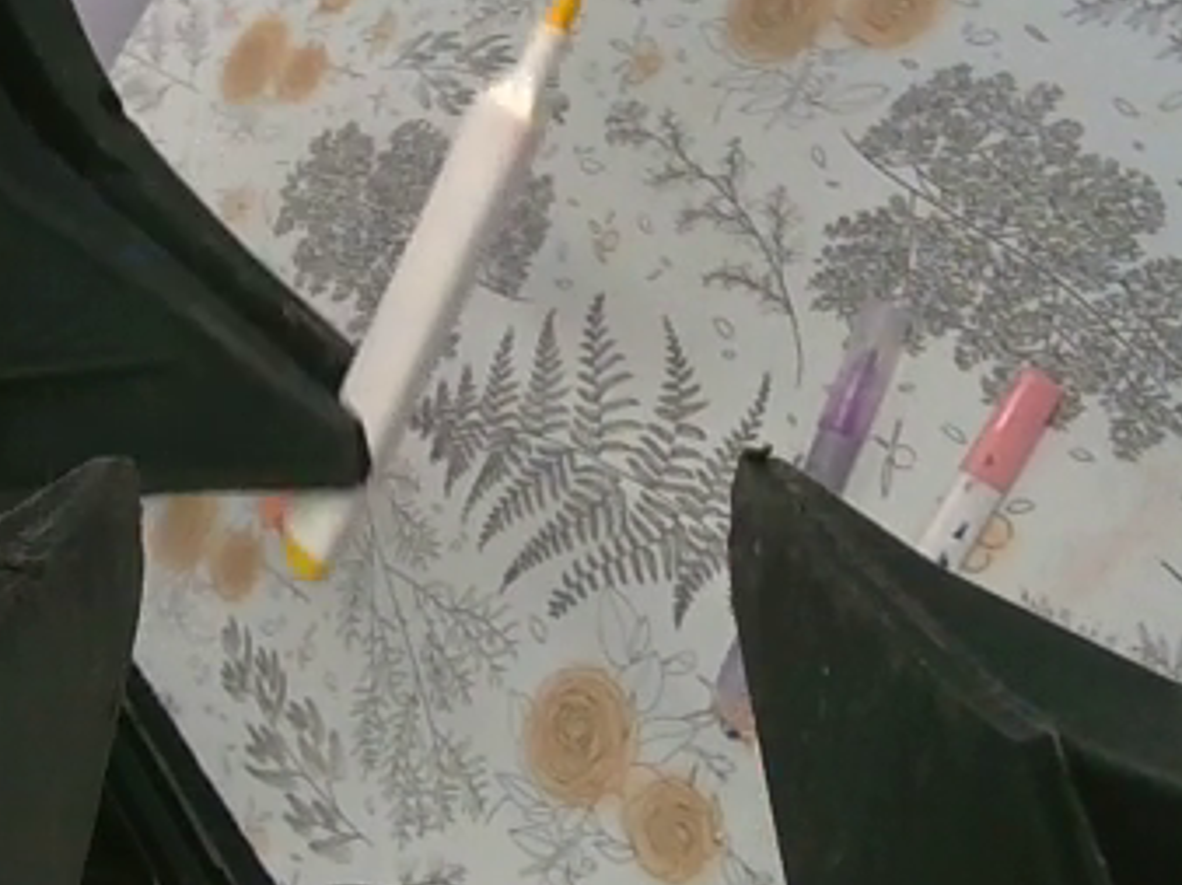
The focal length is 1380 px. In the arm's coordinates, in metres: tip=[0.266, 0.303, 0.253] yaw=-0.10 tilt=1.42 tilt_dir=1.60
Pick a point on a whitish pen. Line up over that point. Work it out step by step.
Whitish pen: pixel (498, 141)
Spot straight below the gripper: (1128, 789)
Gap right in the picture ≈ -0.014 m
Gap up in the picture ≈ 0.069 m
Picture right, in the arm's axes = (cos(yaw), sin(yaw)) = (cos(-0.10), sin(-0.10)) = (0.995, -0.100)
Picture up, in the arm's axes = (-sin(yaw), cos(yaw)) = (0.100, 0.995)
Move = gap right * picture right + gap up * picture up = -0.014 * (0.995, -0.100) + 0.069 * (0.100, 0.995) = (-0.007, 0.070) m
Target = tip + move = (0.266, 0.303) + (-0.007, 0.070) = (0.259, 0.373) m
Distance to move = sqrt((-0.007)^2 + 0.070^2) = 0.070 m
Lined up before the move (within 0.02 m)? 0.070 >= 0.02, so no
